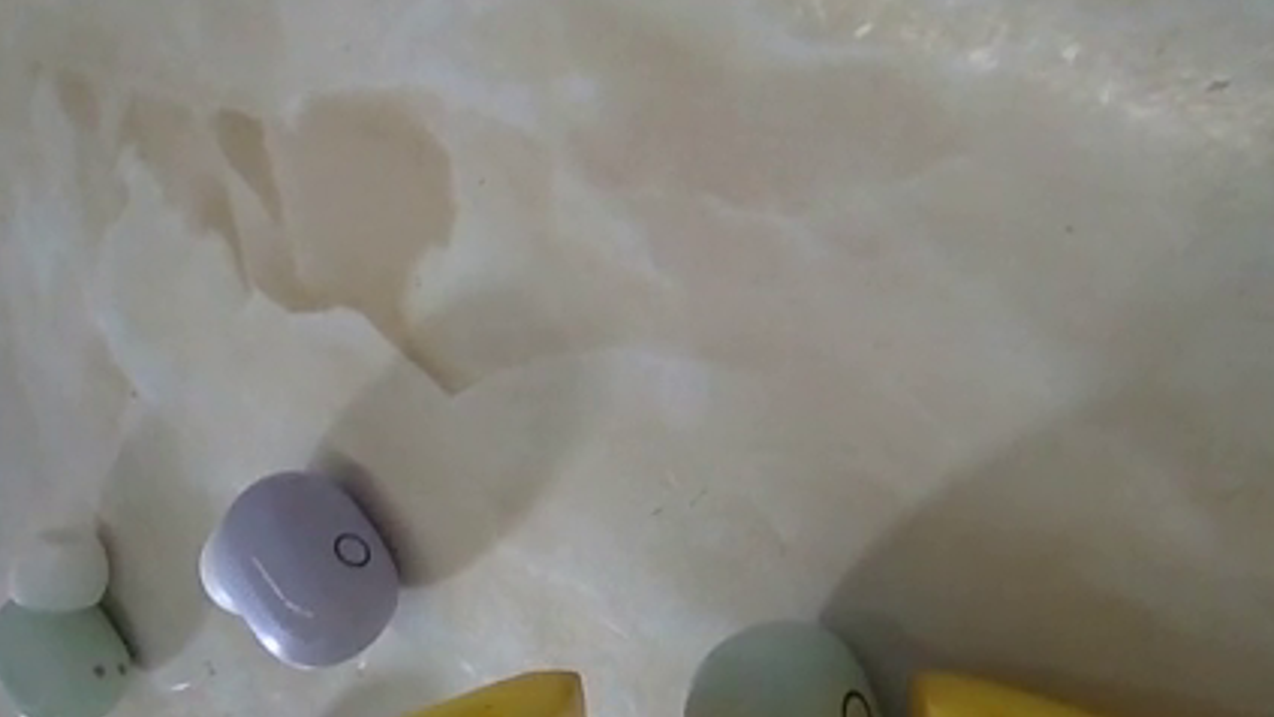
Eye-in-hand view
Reading this image like a line of English text, which would you reach first, the lavender earbud @ (x=302, y=564) or the paler mint earbud @ (x=61, y=649)?
1: the lavender earbud 2: the paler mint earbud
=> 2
With a barrier placed midway between the paler mint earbud @ (x=61, y=649) and the lavender earbud @ (x=302, y=564), which side of it in the image, right or left, would the arm reach to grab the paler mint earbud @ (x=61, y=649)?
1: left 2: right
=> 1
